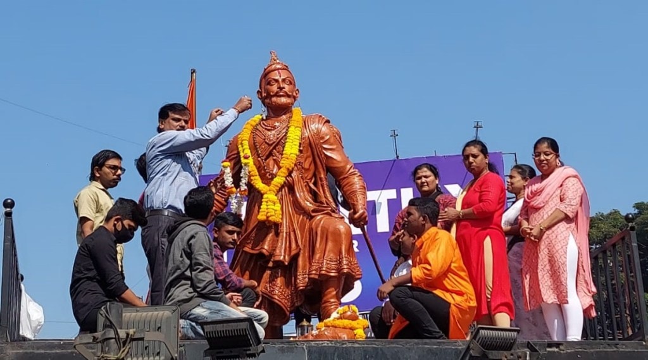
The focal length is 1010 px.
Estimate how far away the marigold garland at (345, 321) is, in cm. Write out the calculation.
Edge pixels: (316, 325), (365, 337)
Real span ≈ 37.5 cm
Span in pixels = √((365 − 316)² + (337 − 325)²) = 50 px
Distance from the camera = focal length × real span ÷ span in pixels = 1010 × 37.5 ÷ 50 = 757.5 cm
